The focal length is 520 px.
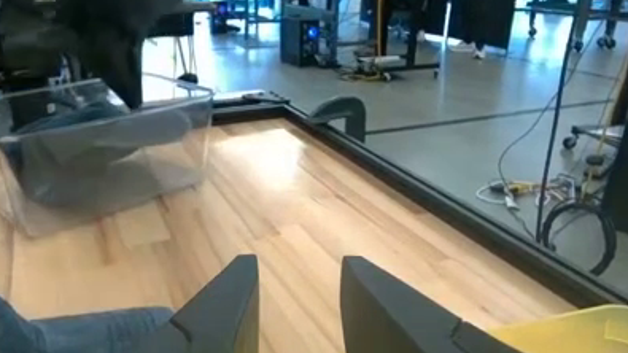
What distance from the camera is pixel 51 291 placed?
0.376 m

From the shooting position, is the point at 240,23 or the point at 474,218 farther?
the point at 240,23

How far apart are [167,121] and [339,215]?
19.3 cm

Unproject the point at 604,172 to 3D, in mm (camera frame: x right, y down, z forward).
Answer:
(1522, -18, 2901)

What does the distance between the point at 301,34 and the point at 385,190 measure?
14.542 feet

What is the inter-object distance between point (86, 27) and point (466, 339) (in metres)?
0.412

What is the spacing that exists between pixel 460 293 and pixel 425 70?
4.994 m

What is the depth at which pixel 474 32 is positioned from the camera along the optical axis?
191.70 inches

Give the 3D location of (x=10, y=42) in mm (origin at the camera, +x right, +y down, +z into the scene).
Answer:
(-224, -100, 360)

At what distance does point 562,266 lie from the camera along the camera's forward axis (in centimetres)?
43.2

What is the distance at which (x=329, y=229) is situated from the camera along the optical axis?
1.623 feet

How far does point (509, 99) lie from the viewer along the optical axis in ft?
14.293

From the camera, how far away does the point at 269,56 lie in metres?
5.302

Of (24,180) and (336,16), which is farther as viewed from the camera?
(336,16)

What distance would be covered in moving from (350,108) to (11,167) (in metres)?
0.491

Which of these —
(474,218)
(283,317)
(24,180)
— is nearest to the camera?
(283,317)

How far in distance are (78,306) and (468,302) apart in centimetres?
29.2

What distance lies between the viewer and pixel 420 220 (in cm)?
52.3

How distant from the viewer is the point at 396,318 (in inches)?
3.05

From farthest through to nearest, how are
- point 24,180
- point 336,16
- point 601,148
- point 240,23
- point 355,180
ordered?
point 240,23 → point 336,16 → point 601,148 → point 355,180 → point 24,180

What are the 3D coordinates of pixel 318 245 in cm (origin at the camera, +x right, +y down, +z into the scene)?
(0.3, 6.2, 46.5)

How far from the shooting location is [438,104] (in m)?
4.143

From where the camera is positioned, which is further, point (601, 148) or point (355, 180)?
point (601, 148)
